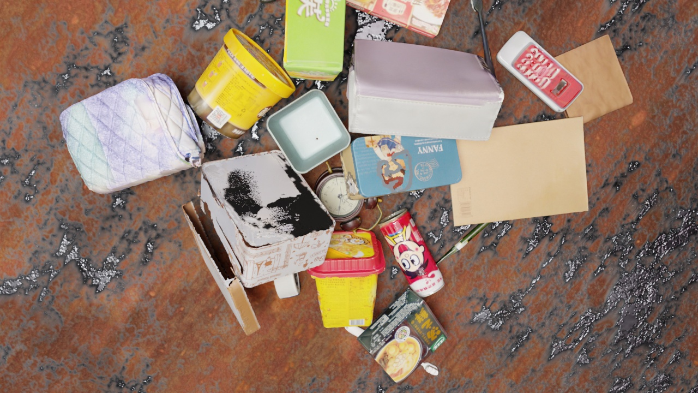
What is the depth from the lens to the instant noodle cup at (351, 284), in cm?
77.1
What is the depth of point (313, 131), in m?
0.676
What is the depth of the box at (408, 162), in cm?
73.6
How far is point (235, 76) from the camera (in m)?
0.651
